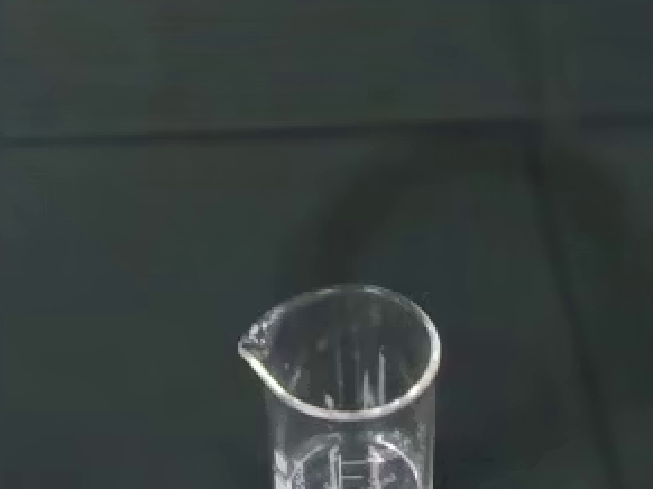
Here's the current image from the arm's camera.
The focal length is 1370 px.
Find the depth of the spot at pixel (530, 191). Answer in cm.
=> Depth: 72.1 cm.
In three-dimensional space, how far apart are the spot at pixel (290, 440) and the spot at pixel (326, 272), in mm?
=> 180 mm or so.
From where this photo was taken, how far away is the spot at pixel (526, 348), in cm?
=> I'd estimate 63.4 cm.
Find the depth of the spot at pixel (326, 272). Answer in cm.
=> 67.8 cm.
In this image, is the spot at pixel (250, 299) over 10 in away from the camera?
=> yes
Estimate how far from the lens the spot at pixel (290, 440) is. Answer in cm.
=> Approximately 50.8 cm.
